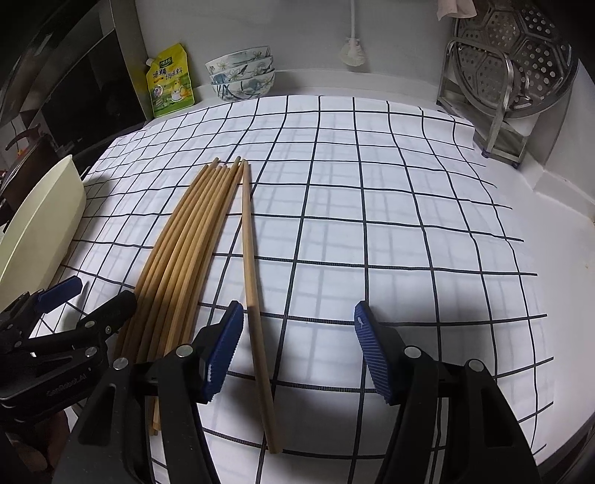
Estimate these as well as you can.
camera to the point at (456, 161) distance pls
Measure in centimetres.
The estimated depth of the point at (456, 161) from the camera is 20.4 centimetres.
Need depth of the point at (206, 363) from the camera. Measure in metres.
The distance from the camera to the point at (206, 363) is 0.070 metres.
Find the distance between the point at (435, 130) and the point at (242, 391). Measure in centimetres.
The direct distance between the point at (435, 130) and the point at (242, 391) works out to 34.2 centimetres.
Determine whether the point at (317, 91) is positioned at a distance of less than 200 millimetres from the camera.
no
